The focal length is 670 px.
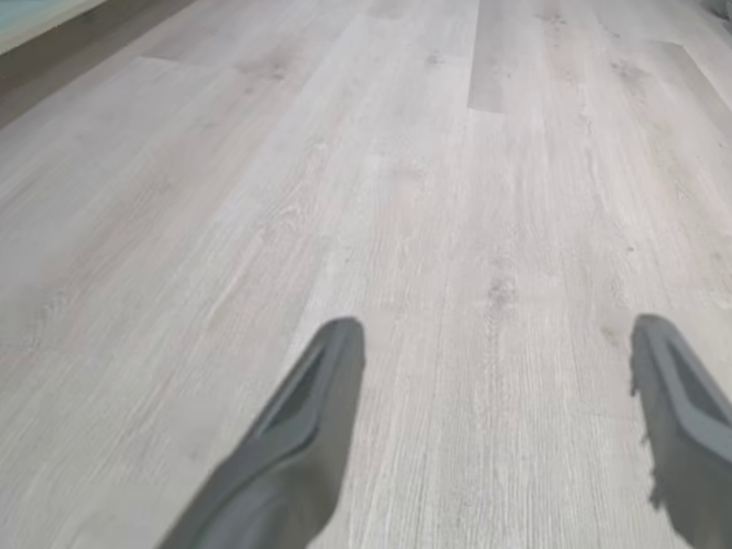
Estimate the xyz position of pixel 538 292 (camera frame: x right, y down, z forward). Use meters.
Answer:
(0.262, 0.027, 1.003)

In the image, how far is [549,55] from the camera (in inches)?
77.56

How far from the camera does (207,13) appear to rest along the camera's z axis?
1955mm

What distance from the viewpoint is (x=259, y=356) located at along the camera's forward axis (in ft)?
2.891

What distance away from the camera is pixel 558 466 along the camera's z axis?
2.440ft

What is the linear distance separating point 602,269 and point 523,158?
1.325 ft

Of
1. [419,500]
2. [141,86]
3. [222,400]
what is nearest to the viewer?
[419,500]

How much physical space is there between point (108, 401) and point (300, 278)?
0.983 feet

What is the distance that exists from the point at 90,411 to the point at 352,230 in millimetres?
467

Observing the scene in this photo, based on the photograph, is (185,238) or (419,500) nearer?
(419,500)

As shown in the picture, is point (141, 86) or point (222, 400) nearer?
point (222, 400)

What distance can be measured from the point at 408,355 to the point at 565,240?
0.415m

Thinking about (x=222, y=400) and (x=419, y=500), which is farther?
(x=222, y=400)

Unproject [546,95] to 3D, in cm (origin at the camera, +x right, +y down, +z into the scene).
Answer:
(46.7, -47.7, 169.6)

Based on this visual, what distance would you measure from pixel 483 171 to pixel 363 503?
31.07 inches

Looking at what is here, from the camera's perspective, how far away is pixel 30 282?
987mm

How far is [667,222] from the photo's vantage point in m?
1.199

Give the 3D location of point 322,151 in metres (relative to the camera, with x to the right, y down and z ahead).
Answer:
(-0.083, -0.241, 1.336)

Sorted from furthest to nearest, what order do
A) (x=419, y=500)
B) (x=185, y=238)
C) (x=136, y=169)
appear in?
(x=136, y=169)
(x=185, y=238)
(x=419, y=500)

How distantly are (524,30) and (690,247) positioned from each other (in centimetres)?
129.2

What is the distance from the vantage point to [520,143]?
4.731 ft

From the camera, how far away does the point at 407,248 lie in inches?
42.76

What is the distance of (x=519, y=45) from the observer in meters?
2.005
